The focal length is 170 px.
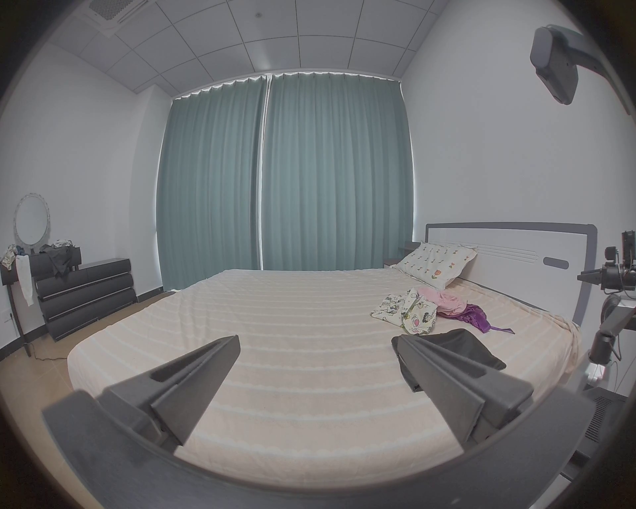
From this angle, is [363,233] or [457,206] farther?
[363,233]

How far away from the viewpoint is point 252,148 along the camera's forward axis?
1737 mm

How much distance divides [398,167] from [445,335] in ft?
6.40

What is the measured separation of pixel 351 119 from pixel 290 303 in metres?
2.13

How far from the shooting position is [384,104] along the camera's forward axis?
5.473ft

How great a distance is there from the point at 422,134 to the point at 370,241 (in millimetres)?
1380

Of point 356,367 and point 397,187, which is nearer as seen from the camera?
point 356,367

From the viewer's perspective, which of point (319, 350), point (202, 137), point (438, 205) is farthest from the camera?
point (202, 137)

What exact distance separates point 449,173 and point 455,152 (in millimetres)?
198

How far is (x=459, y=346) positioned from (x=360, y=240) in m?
1.59

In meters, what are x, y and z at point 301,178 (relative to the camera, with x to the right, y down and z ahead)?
(-0.178, -0.846, 1.807)

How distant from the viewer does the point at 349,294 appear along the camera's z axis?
0.99m

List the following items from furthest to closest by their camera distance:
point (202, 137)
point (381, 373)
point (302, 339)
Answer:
point (202, 137)
point (302, 339)
point (381, 373)

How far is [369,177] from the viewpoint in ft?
5.95

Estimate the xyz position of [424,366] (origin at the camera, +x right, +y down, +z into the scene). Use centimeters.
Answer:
(4.9, 5.2, 6.3)

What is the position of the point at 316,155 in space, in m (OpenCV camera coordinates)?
(-0.009, -1.115, 1.772)

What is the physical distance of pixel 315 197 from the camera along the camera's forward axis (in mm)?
1840

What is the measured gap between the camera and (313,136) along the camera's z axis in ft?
5.71

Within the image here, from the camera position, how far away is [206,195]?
1787 millimetres

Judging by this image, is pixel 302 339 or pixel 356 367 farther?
pixel 302 339

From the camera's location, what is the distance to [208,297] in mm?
871

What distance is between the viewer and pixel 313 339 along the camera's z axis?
1.832 feet

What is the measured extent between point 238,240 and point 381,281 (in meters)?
1.56
